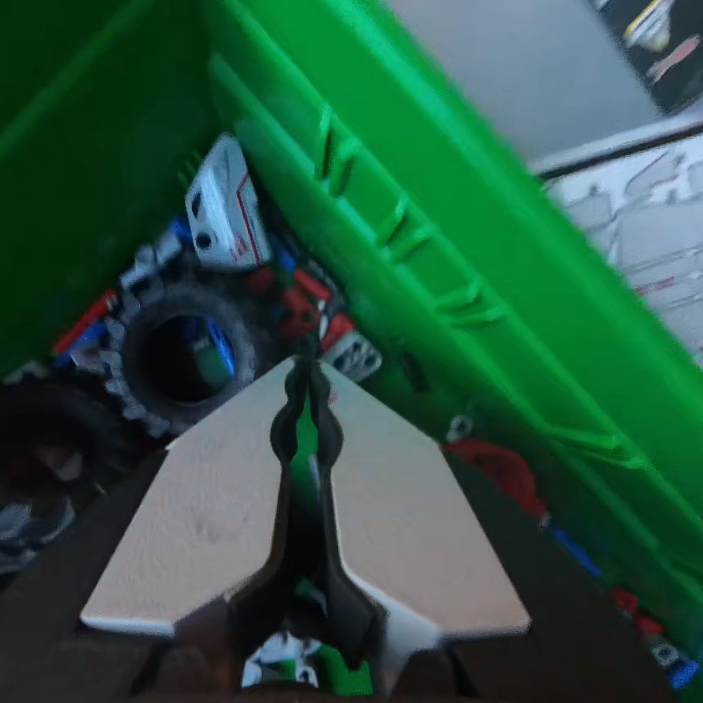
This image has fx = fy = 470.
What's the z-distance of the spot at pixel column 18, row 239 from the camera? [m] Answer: 0.112 m
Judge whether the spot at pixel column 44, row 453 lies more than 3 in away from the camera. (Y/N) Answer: Y
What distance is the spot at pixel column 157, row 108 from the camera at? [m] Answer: 0.123 m
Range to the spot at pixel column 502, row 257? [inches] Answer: 3.7 in
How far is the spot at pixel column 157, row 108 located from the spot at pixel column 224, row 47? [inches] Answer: 0.9 in
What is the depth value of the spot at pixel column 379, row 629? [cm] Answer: 6.6 cm
